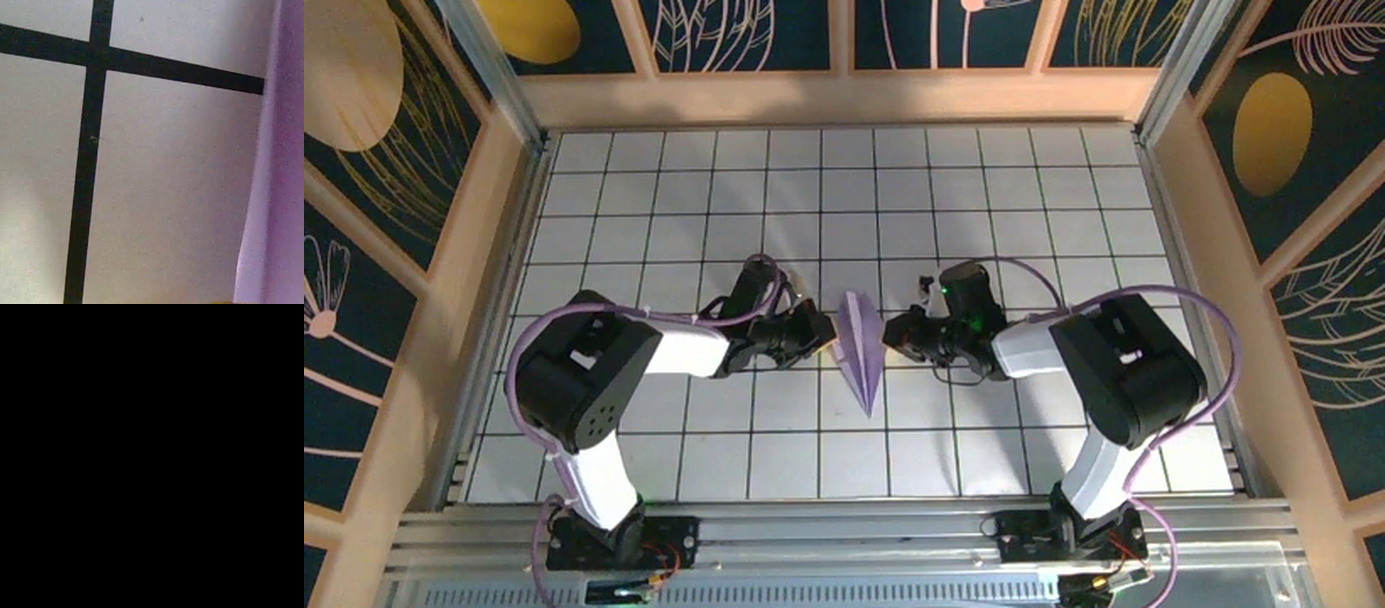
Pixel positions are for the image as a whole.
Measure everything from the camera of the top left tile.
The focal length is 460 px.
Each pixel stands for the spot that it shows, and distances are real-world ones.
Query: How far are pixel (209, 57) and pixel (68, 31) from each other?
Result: 3.3 cm.
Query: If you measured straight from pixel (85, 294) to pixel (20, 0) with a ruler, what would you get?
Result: 5.1 cm.
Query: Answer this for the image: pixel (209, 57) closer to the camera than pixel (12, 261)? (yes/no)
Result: No.
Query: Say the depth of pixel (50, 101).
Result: 7.4 cm.
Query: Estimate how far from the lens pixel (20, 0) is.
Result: 6.9 cm.
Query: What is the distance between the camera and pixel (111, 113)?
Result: 8.2 cm.
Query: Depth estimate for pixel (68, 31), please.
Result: 7.4 cm.
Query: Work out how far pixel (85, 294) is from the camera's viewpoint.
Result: 8.6 cm.
